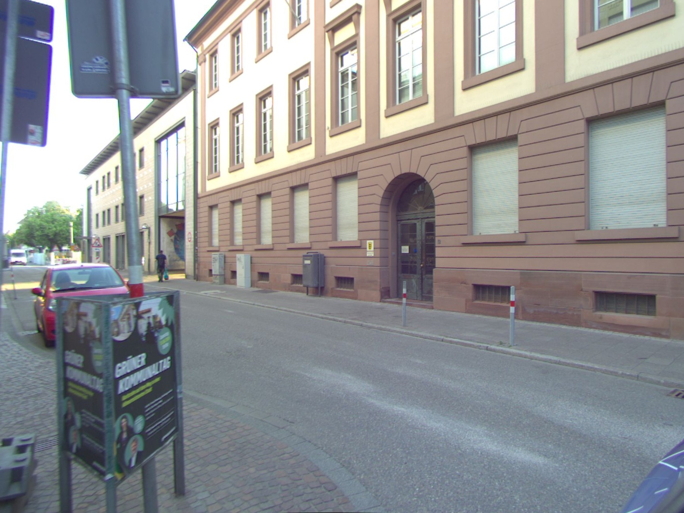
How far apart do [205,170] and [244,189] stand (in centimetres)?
492

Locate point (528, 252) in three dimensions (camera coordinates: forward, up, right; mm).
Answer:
(9438, 100, 4106)

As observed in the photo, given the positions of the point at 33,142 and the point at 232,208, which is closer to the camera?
the point at 33,142

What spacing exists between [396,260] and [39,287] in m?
9.21

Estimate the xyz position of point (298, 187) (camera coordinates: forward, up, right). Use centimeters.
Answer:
(1676, 266, -174)

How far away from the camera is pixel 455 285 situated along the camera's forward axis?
35.8ft

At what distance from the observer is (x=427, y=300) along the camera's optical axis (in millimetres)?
11992

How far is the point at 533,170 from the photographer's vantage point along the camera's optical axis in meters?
9.42

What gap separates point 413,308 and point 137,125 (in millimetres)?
9681

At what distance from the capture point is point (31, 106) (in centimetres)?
254

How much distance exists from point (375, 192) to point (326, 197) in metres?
2.38

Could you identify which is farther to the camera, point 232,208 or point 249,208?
point 232,208

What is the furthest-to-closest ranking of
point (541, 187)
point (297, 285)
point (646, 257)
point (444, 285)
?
point (297, 285) → point (444, 285) → point (541, 187) → point (646, 257)

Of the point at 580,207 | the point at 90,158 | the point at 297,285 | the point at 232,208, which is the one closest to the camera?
the point at 580,207

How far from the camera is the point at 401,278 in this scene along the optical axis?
1328 cm

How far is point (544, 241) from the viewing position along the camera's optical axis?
364 inches

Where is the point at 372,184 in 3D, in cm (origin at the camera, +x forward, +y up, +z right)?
(1328, 218, 94)

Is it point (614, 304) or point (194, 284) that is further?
point (194, 284)

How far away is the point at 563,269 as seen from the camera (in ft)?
29.3

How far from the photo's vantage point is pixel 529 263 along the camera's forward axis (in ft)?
31.3

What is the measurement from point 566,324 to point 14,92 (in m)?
9.25

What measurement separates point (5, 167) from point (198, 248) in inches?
888

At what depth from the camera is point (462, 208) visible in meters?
10.8
